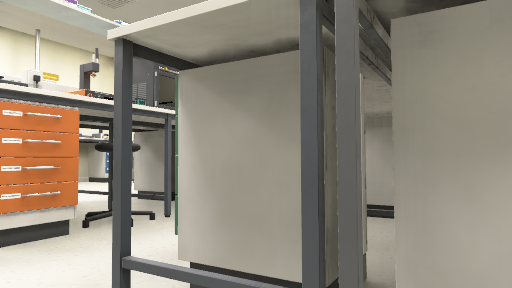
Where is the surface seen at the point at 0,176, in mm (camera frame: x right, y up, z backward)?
(-1315, -167, -1831)

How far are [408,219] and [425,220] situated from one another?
35mm

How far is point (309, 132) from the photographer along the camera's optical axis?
0.75m

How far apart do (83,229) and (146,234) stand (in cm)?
49.8

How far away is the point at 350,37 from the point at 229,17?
0.36 metres

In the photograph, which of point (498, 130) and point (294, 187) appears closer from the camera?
point (498, 130)

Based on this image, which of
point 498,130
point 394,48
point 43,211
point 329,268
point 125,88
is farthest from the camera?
point 43,211

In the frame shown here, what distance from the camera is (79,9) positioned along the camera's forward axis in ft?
8.65

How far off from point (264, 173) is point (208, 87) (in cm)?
36.7

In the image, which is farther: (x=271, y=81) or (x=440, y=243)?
(x=271, y=81)

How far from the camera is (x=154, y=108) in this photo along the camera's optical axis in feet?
8.89

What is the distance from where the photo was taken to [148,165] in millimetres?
4081

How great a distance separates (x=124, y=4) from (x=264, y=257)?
525.9 cm

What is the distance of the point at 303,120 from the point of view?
0.76 meters

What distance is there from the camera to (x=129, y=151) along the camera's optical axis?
108.8 centimetres

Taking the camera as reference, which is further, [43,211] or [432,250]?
[43,211]

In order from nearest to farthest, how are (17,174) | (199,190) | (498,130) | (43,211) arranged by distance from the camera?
1. (498,130)
2. (199,190)
3. (17,174)
4. (43,211)

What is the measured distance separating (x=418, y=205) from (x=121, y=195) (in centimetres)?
80.7

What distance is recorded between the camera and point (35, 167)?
6.353 feet

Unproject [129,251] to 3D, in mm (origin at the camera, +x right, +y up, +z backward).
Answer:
(-383, -326, -1078)

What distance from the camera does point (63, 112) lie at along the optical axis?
2.12 m

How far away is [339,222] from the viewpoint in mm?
714

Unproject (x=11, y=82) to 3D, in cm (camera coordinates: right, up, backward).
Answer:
(-137.6, 34.6, -200.3)
